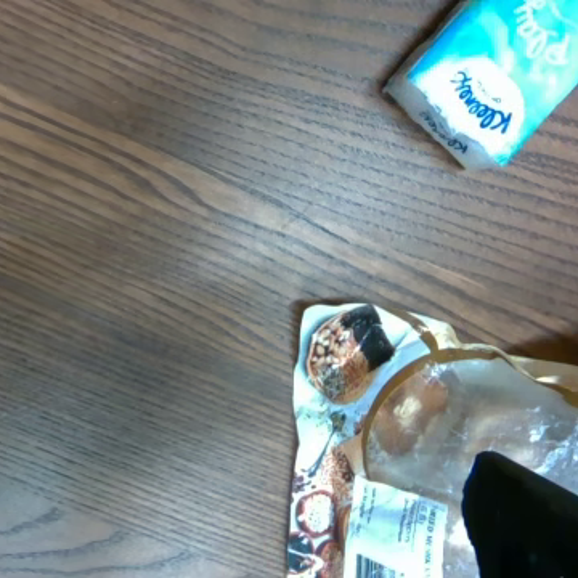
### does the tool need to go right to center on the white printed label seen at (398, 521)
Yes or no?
yes

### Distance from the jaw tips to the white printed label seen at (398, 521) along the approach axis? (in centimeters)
8.4 cm

